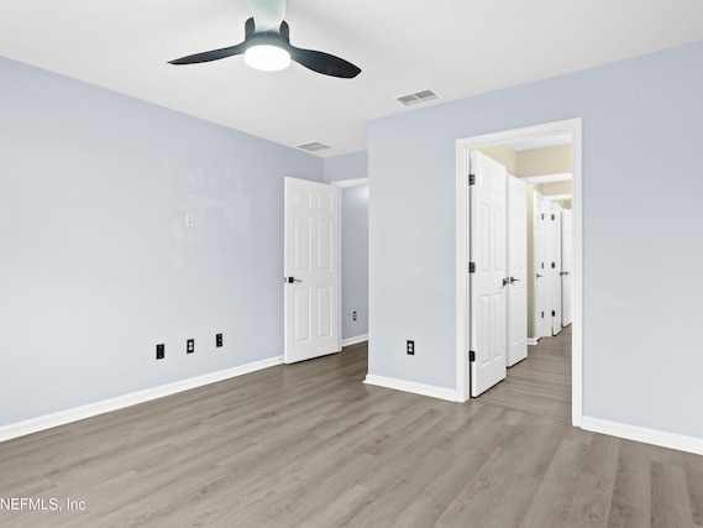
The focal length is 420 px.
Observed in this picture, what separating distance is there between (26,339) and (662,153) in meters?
4.36

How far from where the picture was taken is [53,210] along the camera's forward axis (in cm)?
298

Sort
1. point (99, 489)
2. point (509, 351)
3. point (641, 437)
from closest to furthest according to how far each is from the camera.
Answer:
point (99, 489), point (641, 437), point (509, 351)

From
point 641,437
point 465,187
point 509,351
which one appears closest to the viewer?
point 641,437

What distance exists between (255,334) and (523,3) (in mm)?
3706

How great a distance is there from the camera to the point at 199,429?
2898mm

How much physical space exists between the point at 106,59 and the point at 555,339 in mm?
6309

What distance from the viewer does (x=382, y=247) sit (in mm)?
3930

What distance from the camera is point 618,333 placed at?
2.78m

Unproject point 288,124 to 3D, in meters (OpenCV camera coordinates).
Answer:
(-0.62, -1.38, 4.12)

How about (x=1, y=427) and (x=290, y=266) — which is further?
(x=290, y=266)

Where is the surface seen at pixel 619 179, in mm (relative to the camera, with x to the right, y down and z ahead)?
(1767, -554, 2780)

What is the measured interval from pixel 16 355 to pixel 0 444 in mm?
559

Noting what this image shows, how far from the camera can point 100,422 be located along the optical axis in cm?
304

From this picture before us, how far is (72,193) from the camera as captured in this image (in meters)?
3.08

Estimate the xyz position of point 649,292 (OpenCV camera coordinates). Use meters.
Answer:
(1.89, 0.18, 2.68)

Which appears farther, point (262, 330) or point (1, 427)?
point (262, 330)

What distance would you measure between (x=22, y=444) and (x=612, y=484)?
350 cm

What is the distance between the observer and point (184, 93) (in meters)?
3.36

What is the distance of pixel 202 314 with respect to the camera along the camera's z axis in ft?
13.1

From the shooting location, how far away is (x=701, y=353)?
2.53 metres

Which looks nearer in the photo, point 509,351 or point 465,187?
point 465,187

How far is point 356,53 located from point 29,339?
2.94 m
